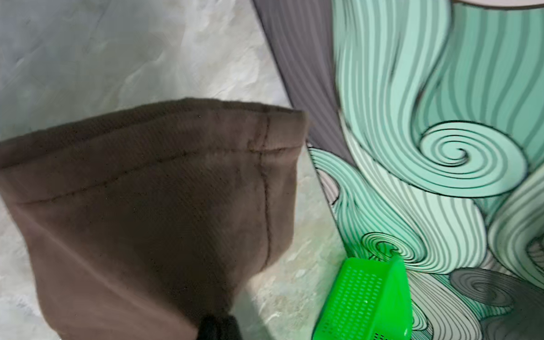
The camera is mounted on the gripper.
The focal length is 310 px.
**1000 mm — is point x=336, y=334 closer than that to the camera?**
yes

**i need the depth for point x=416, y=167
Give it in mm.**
~484 mm

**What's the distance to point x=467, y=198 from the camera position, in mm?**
~487 mm

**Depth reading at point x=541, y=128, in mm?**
~366 mm

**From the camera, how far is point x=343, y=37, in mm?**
~373 mm

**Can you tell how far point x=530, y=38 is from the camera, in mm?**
~306 mm

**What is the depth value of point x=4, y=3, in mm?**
~159 mm

